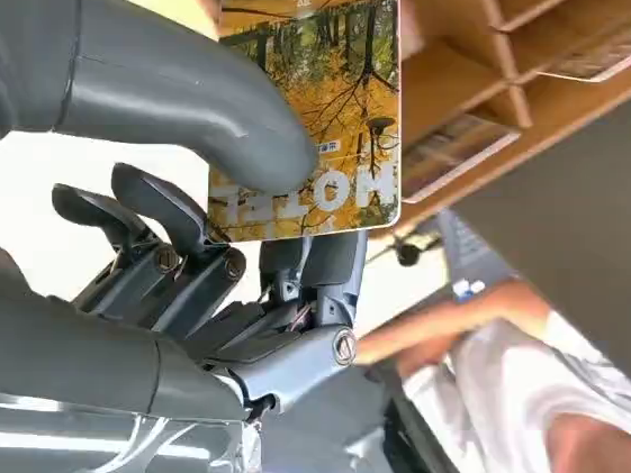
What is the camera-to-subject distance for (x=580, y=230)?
346 millimetres

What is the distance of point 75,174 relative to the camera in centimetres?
30.5

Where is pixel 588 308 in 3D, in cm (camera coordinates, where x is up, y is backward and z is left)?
(-4.5, -30.2, -17.0)

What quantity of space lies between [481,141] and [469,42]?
0.208 ft

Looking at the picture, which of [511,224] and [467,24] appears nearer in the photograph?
[467,24]

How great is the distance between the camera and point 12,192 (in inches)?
11.57

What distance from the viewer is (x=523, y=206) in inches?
15.16

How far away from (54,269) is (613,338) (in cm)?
37.2

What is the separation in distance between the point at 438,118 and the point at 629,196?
0.689ft

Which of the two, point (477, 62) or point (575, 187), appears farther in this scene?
point (575, 187)

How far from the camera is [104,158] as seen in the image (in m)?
0.306

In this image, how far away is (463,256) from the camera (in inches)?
22.08

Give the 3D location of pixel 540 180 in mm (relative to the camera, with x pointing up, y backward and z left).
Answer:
(46, -397, -183)

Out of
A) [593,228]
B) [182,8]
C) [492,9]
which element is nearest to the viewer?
[492,9]

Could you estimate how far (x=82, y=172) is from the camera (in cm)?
30.6

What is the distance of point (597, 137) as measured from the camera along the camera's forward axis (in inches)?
15.95

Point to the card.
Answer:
(331, 65)

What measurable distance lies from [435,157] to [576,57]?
0.263 ft
